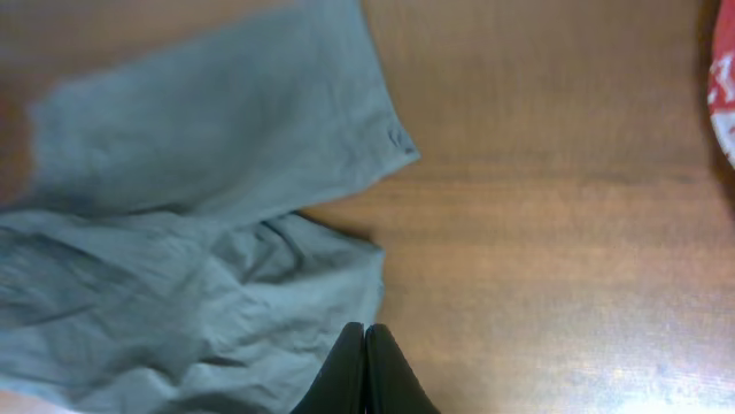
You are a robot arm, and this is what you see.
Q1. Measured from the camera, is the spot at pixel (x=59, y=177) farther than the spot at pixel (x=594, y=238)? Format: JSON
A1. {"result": true}

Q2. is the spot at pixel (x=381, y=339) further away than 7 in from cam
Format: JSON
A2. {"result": false}

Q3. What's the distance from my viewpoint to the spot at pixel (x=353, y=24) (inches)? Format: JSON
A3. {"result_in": 19}

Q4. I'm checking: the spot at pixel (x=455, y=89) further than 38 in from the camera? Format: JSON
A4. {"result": false}

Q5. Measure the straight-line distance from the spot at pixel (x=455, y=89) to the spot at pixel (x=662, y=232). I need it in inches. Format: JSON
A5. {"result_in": 10}

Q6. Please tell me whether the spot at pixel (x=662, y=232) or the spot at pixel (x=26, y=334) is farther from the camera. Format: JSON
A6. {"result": "spot at pixel (x=26, y=334)"}

